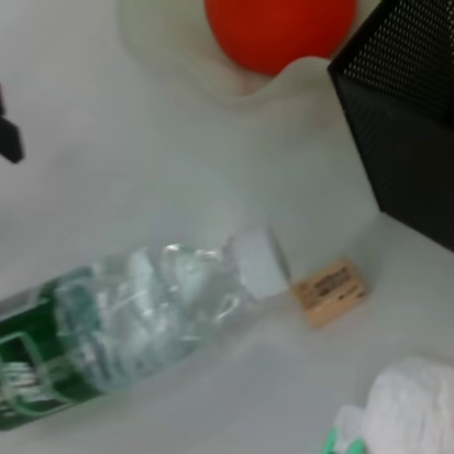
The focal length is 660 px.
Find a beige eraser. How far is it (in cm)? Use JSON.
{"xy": [333, 290], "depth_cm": 32.1}
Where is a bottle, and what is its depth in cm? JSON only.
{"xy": [77, 338], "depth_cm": 29.7}
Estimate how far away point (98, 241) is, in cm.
38.8
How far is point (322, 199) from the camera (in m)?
0.360
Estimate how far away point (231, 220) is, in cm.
36.9
